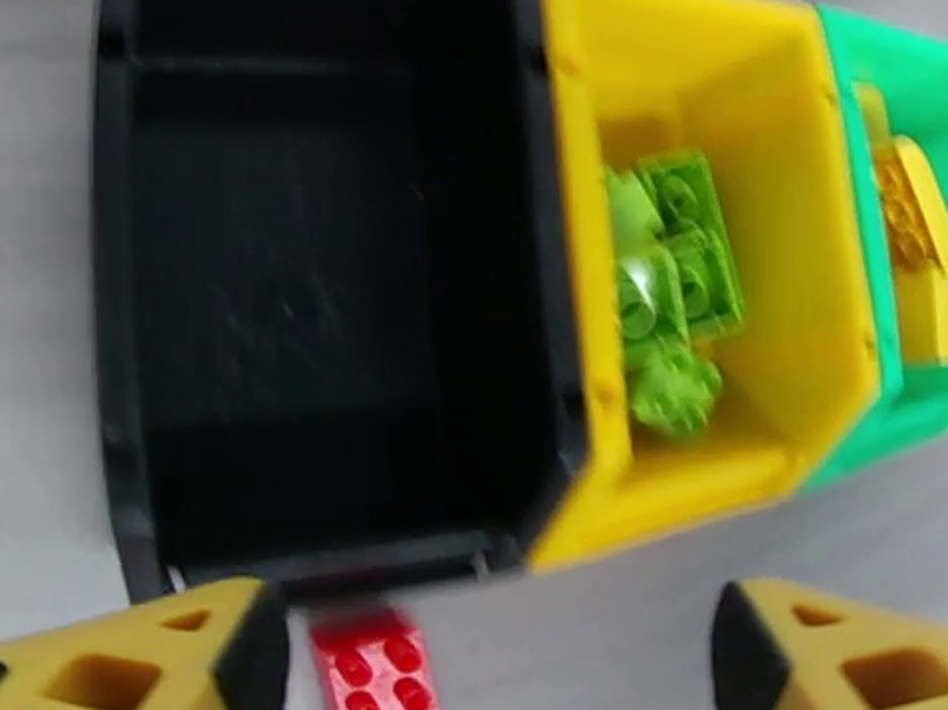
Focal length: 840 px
### In the picture, is moving to the yellow plastic bin @ x=659, y=62 from the centre a move towards or away from the right edge?
Towards.

### Which way should the gripper drift, left or right, to steer clear of the yellow plastic bin @ x=659, y=62?
Left.

